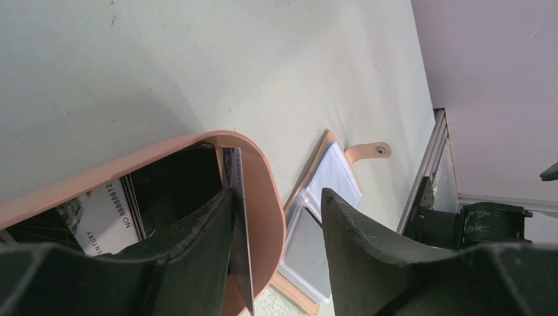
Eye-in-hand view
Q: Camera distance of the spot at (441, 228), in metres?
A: It's 0.46 m away.
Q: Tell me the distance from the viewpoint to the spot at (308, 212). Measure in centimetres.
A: Approximately 26 cm.
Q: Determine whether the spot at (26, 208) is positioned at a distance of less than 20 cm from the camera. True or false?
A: True.
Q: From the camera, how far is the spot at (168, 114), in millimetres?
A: 169 mm.
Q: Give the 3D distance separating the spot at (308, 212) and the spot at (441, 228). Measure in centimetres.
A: About 32 cm apart.
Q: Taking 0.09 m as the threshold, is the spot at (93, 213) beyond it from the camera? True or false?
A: True.
